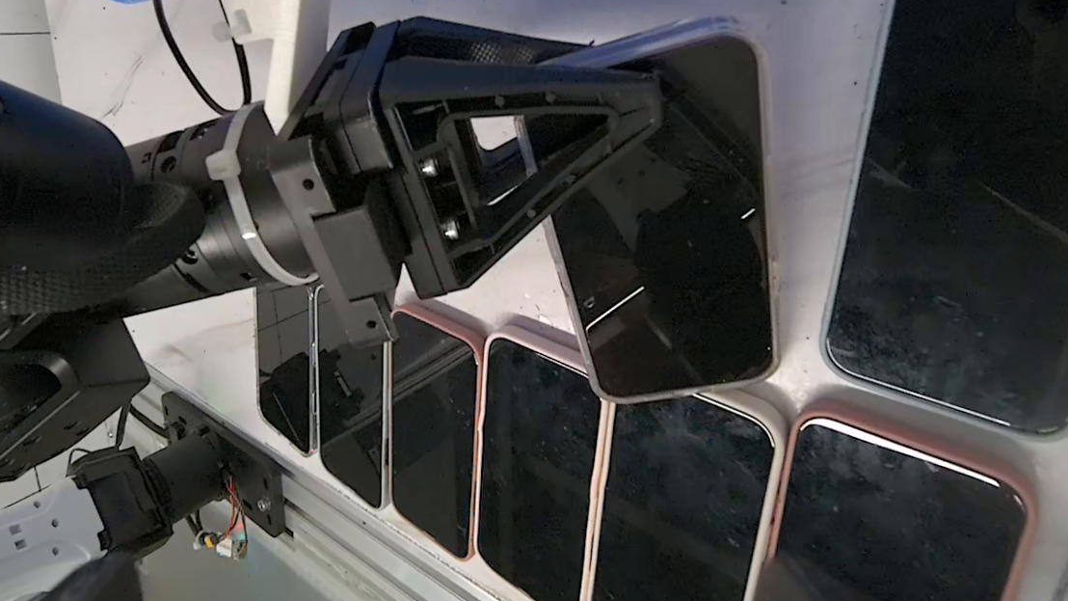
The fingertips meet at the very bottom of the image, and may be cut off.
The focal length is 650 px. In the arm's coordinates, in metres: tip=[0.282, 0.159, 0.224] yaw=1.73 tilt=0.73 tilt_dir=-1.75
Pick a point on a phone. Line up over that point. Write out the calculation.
Phone: pixel (1053, 19)
Where the gripper would land: (806, 266)
Error right in the picture: about 0.057 m
Error up in the picture: about 0.084 m
Picture right, in the arm's axes = (cos(yaw), sin(yaw)) = (cos(1.73), sin(1.73)) = (-0.159, 0.987)
Picture up, in the arm's axes = (-sin(yaw), cos(yaw)) = (-0.987, -0.159)
Move = error right * picture right + error up * picture up = 0.057 * (-0.159, 0.987) + 0.084 * (-0.987, -0.159) = (-0.092, 0.043) m
New position = tip + move = (0.282, 0.159) + (-0.092, 0.043) = (0.190, 0.202) m
Length of the move = sqrt((-0.092)^2 + 0.043^2) = 0.102 m
Already lined up (within 0.02 m)? 0.102 >= 0.02, so no
